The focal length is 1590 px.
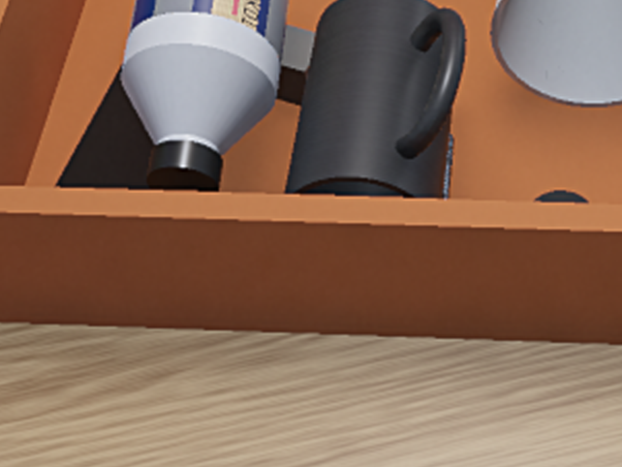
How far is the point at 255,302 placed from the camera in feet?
2.200

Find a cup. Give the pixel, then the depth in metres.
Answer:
(594, 9), 0.770 metres

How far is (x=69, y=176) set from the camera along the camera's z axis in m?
0.738

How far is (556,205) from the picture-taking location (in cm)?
61.5

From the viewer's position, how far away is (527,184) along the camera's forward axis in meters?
0.718

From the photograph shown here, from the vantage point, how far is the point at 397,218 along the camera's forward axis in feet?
2.034

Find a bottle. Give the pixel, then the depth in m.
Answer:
(211, 7), 0.672 m

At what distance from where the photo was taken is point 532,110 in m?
0.747

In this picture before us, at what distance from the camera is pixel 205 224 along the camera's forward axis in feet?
2.081

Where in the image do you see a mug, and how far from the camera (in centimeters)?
(379, 98), 66.7 centimeters
